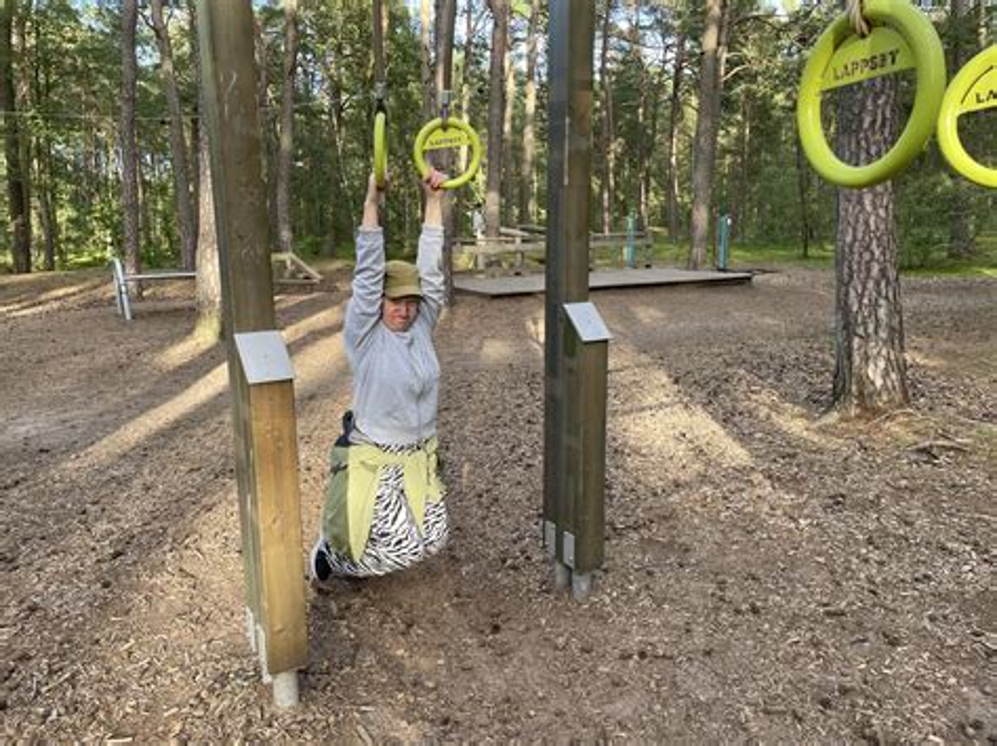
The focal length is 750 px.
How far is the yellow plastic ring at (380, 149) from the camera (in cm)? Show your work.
Edge pixels: (380, 110), (380, 188)
True size ≈ 31.8 cm
Apparent size = 188 - 110 = 78 px
Depth = focal length * true size / apparent size = 750 * 31.8 / 78 = 305.8 cm
